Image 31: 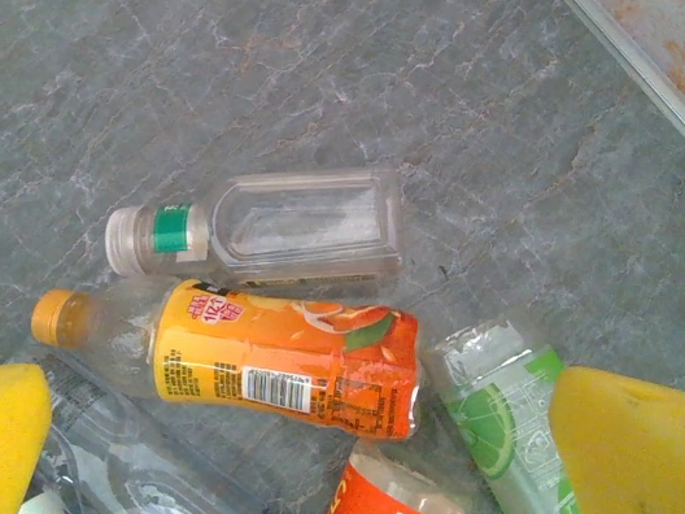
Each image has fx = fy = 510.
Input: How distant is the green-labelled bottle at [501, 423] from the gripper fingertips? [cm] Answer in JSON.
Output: {"value_cm": 16}
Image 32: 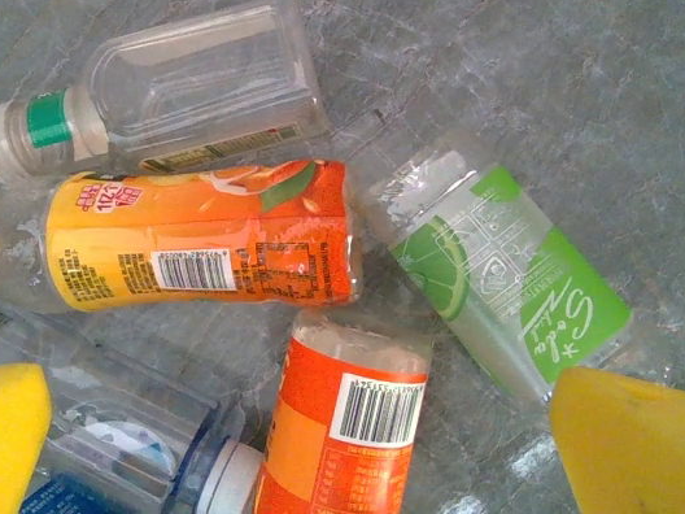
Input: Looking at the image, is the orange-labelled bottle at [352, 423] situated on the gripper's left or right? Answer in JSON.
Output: {"value": "right"}
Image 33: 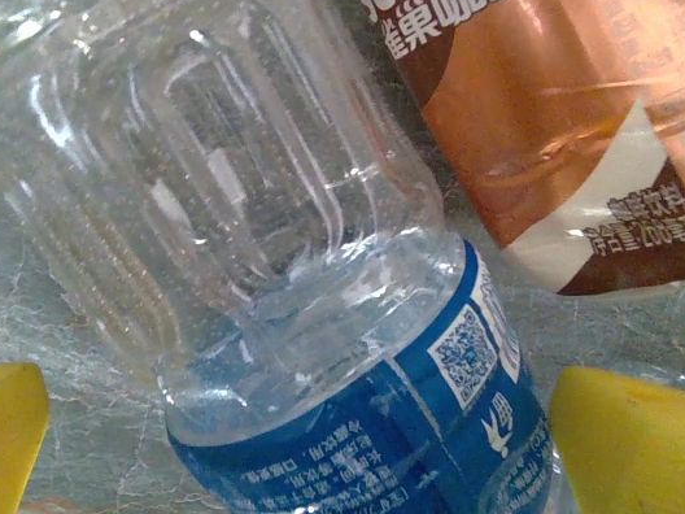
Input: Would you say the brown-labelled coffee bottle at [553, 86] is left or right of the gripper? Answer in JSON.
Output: {"value": "right"}
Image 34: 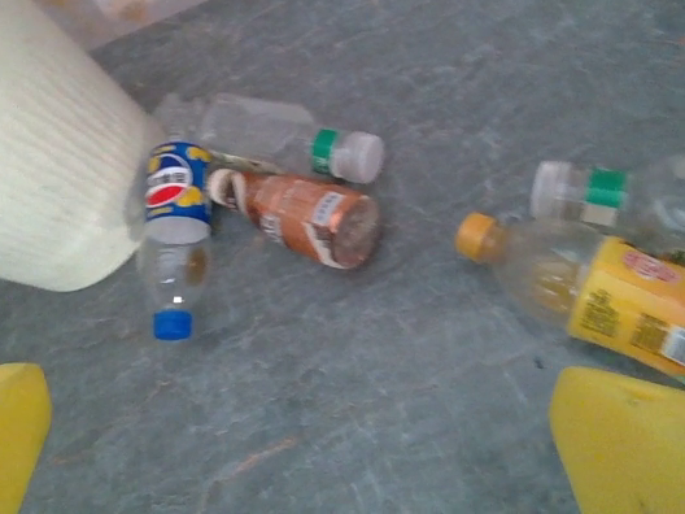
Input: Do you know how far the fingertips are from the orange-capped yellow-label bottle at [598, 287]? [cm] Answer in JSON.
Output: {"value_cm": 24}
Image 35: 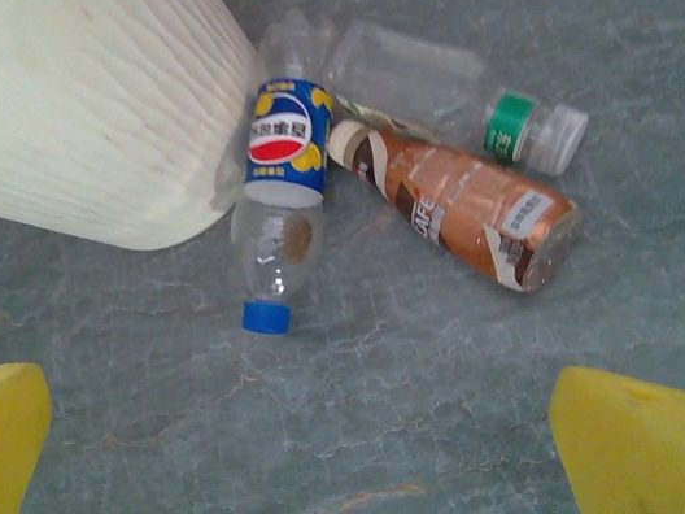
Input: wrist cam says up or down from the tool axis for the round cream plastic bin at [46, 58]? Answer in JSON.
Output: {"value": "up"}
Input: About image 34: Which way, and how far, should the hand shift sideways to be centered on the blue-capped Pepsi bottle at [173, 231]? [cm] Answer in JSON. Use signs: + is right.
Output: {"right_cm": -11}
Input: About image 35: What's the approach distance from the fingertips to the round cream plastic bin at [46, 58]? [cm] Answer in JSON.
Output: {"value_cm": 17}
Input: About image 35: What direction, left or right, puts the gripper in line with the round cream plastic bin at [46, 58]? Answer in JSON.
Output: {"value": "left"}
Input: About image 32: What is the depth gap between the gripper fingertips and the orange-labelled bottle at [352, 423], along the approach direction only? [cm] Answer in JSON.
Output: {"value_cm": 6}
